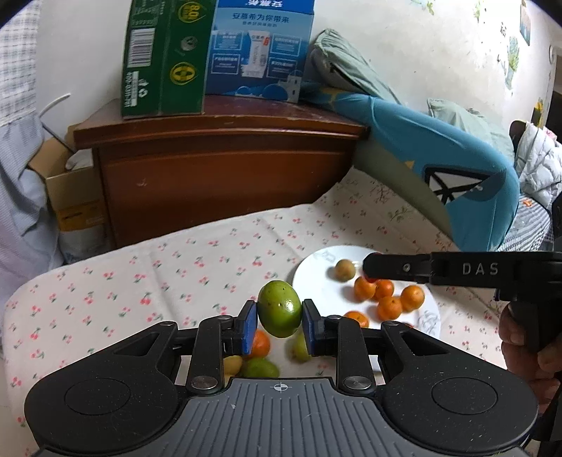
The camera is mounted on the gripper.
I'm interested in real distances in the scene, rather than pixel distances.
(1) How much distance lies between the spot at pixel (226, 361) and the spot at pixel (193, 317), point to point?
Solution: approximately 75 mm
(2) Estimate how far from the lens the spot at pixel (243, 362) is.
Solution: approximately 224 mm
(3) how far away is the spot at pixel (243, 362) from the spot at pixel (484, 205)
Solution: approximately 362 mm
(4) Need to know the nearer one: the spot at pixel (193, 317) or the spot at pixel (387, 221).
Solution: the spot at pixel (193, 317)
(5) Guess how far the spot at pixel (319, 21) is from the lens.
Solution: approximately 611 mm
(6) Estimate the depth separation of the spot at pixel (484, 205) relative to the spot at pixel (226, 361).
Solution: approximately 68 mm
